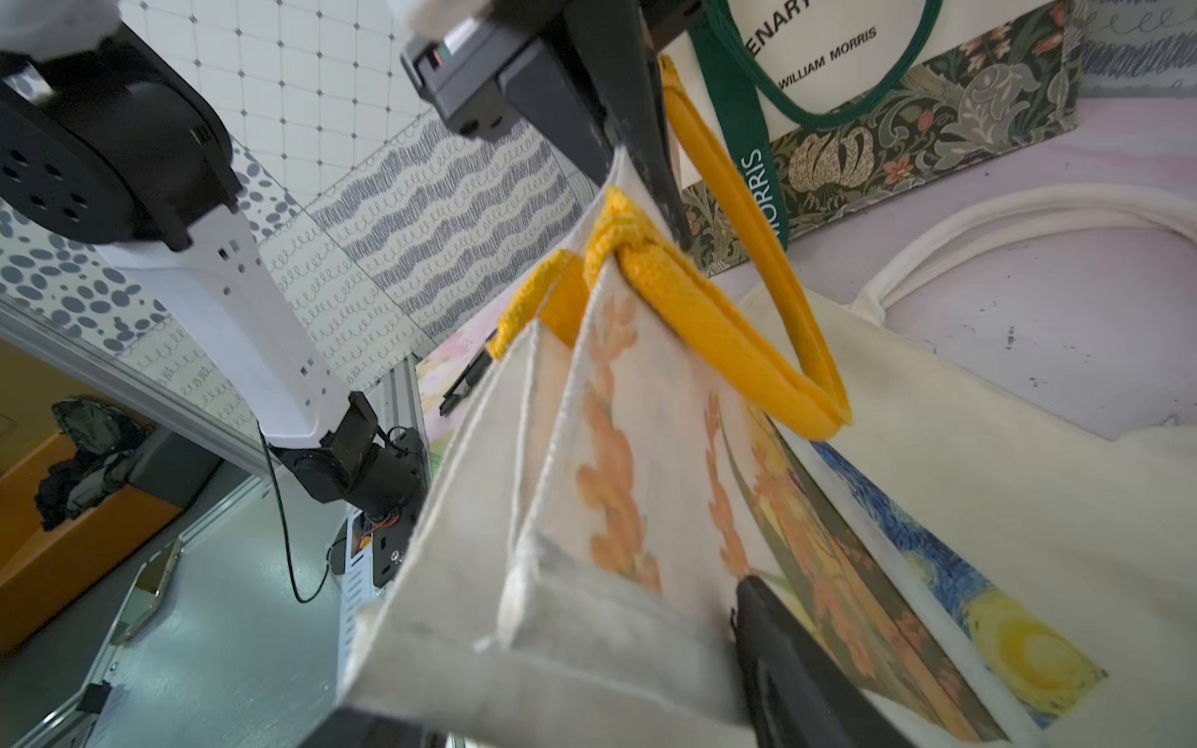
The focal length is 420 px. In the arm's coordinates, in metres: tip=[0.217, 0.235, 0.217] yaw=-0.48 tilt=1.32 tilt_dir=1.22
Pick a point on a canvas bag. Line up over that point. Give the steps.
Canvas bag: at (1066, 510)
Going straight down, the gripper lands at: (763, 746)
Gap right in the picture ~ 0.178 m
Gap up in the picture ~ 0.078 m
Picture right, in the arm's axes = (cos(yaw), sin(yaw)) = (cos(-0.48), sin(-0.48)) = (0.887, -0.462)
Picture up, in the arm's axes = (-sin(yaw), cos(yaw)) = (0.462, 0.887)
Move = gap right * picture right + gap up * picture up = 0.178 * (0.887, -0.462) + 0.078 * (0.462, 0.887) = (0.194, -0.013) m
Goal = tip + move = (0.217, 0.235) + (0.194, -0.013) = (0.411, 0.222) m
Length of the move = sqrt(0.194**2 + (-0.013)**2) = 0.194 m
Already lined up (within 0.02 m)? 0.194 >= 0.02, so no
